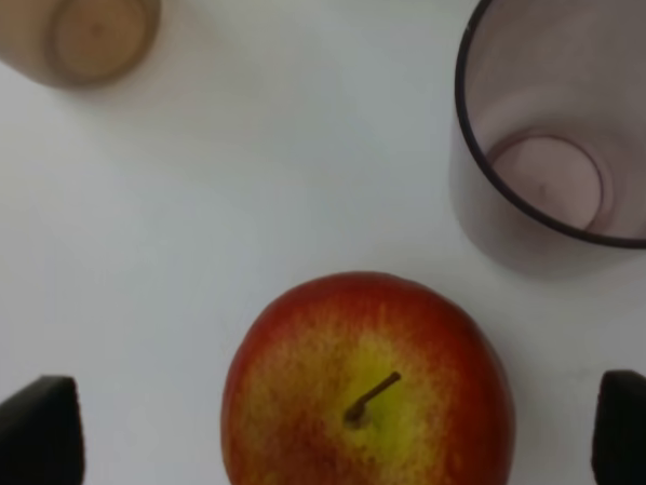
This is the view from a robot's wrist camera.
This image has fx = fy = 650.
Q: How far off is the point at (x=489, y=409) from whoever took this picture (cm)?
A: 16.9
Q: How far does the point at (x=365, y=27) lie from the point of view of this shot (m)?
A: 0.257
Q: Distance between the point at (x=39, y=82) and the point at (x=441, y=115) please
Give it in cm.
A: 15.5
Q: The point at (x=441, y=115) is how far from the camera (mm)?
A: 249
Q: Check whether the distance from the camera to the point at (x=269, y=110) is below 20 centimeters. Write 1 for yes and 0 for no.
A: 0
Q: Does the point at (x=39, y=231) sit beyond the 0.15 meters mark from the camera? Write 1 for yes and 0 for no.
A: 1
